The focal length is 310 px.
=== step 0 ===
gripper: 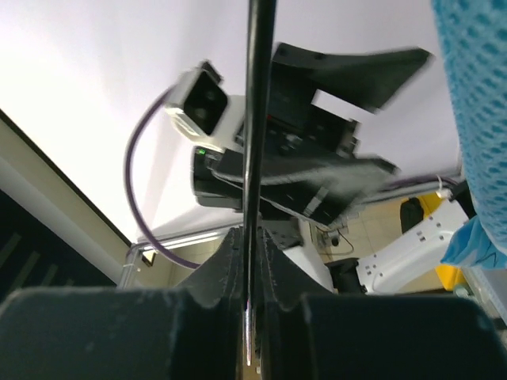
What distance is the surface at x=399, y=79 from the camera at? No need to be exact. Approximately 210 mm
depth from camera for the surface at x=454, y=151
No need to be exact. Approximately 727 mm
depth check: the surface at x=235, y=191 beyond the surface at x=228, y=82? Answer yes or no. No
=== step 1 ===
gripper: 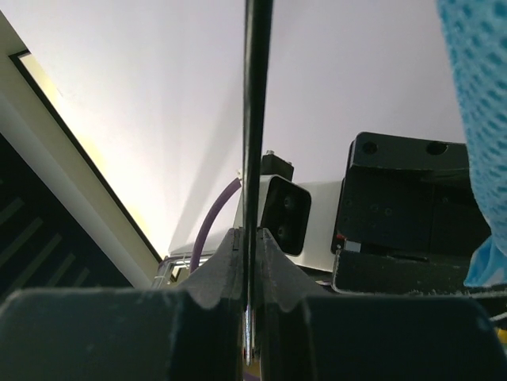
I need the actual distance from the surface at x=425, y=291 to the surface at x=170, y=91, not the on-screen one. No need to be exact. Approximately 607 mm
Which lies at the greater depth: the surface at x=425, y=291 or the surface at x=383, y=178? The surface at x=383, y=178
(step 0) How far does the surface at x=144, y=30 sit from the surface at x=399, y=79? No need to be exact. Approximately 478 mm
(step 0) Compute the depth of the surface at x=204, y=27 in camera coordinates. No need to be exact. Approximately 528 mm
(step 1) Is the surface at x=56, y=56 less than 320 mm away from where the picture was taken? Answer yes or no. No
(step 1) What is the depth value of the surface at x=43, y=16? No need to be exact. Approximately 579 mm
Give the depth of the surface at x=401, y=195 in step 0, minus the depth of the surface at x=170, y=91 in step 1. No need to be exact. 135 mm
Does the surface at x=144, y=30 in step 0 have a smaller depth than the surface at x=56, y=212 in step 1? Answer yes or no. Yes
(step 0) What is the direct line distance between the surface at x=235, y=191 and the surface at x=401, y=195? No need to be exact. Approximately 576 mm
